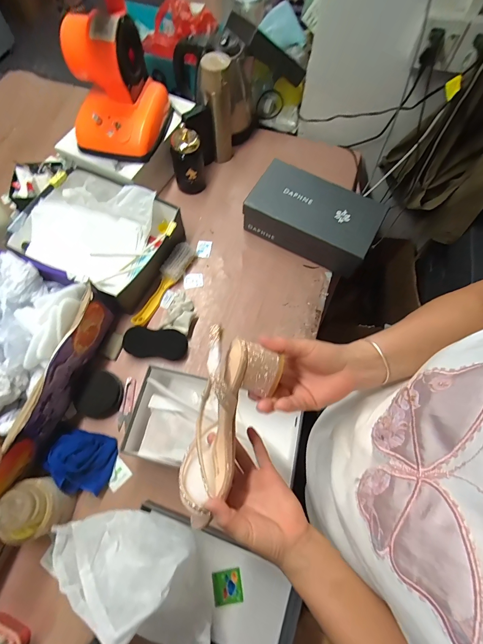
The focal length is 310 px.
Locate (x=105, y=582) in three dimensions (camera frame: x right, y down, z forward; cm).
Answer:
(-17.6, 33.7, 39.7)

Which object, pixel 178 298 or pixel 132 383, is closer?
pixel 132 383

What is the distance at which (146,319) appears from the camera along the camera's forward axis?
0.691 metres

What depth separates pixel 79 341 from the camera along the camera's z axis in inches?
22.77

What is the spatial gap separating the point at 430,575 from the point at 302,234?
0.611 metres

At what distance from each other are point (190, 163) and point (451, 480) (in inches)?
30.58

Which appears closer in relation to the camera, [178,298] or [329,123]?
[178,298]

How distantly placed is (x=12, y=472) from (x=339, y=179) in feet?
3.501

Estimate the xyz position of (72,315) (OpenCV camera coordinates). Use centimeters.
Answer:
(-30.0, -1.2, 54.5)

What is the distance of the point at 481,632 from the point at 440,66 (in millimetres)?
940

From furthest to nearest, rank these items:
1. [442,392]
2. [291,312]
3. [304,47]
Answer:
[304,47], [291,312], [442,392]

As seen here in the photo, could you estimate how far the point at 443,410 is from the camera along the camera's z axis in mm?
245

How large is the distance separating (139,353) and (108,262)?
24.5 centimetres

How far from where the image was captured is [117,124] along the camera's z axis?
0.674 m

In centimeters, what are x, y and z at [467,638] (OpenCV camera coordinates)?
(13.4, 18.7, 18.1)

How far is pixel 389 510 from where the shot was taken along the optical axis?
0.257m

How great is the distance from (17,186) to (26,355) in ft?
1.681

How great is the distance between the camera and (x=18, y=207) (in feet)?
2.545

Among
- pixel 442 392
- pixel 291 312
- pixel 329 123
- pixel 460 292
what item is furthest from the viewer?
pixel 329 123

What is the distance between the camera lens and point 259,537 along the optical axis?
32.4 cm

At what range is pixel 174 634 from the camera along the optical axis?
0.432m

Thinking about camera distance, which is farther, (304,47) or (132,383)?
(304,47)

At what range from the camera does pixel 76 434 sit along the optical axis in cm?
58.3
